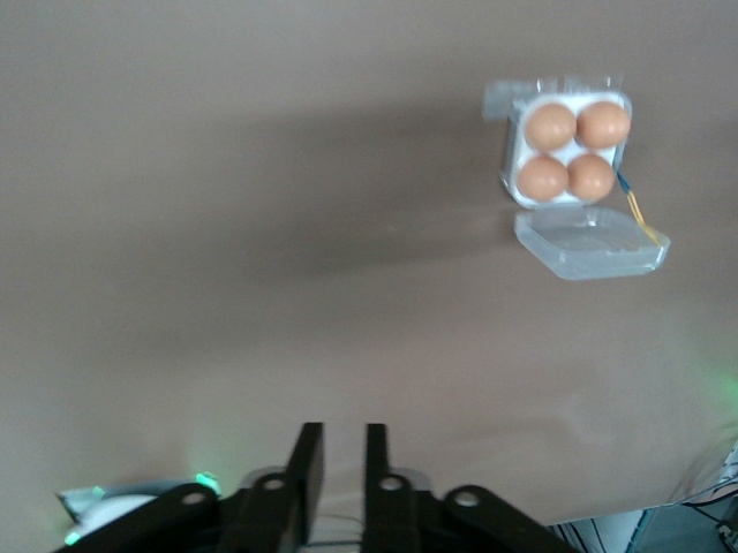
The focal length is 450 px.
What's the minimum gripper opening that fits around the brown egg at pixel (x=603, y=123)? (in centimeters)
Something like 4.3 centimeters.
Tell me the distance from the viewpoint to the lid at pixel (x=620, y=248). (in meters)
Roughly 0.359 meters.
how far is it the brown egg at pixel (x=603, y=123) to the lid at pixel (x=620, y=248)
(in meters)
Roughly 0.109 meters in a straight line.
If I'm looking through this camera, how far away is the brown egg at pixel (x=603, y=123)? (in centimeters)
It's 37.7 centimeters away.
